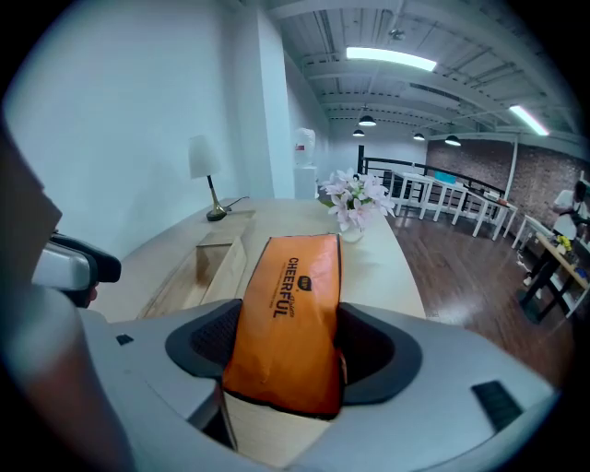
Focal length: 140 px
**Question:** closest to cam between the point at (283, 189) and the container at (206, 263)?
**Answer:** the container at (206, 263)

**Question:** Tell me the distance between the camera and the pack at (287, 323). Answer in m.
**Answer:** 0.09 m

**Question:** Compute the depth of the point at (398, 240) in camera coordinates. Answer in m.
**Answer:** 1.59 m

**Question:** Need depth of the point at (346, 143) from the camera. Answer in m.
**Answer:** 4.45 m

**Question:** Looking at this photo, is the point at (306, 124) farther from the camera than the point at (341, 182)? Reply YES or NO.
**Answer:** YES

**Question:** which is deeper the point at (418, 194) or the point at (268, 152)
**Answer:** the point at (418, 194)

